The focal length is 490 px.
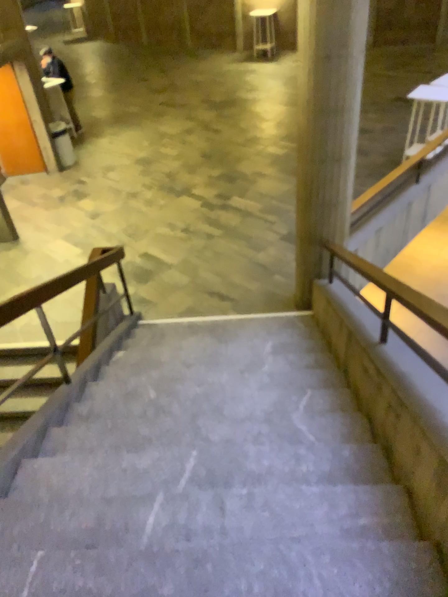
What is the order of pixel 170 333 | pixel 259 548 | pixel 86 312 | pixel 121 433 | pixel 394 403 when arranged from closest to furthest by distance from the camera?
pixel 259 548 < pixel 394 403 < pixel 121 433 < pixel 86 312 < pixel 170 333

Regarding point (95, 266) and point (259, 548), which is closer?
point (259, 548)

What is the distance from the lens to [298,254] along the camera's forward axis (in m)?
4.89

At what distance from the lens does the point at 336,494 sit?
2.19 m

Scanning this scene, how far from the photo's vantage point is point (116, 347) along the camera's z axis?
4.47m

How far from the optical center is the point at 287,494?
2246mm

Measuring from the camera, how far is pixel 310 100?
4.07m

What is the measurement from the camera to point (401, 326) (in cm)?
252

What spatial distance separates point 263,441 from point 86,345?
175 centimetres

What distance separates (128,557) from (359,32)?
3.75m

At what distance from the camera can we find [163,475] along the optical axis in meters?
2.47

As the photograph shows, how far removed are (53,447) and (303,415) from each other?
1471mm

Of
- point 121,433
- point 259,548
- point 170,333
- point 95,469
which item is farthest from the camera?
point 170,333

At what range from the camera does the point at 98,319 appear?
4.79 metres

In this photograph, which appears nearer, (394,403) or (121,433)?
(394,403)

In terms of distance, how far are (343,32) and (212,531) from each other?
3503 millimetres

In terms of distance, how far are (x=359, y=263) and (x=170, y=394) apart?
1.56 metres

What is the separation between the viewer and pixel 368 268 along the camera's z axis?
3.03 metres

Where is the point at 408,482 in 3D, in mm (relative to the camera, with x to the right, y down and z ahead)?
(791, 814, 2098)

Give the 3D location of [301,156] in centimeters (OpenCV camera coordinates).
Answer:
(70, -122, 443)

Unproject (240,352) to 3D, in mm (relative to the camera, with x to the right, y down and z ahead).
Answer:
(149, 516, 4223)

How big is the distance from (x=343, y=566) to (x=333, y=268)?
3.05 metres

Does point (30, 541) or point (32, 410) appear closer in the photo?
point (30, 541)
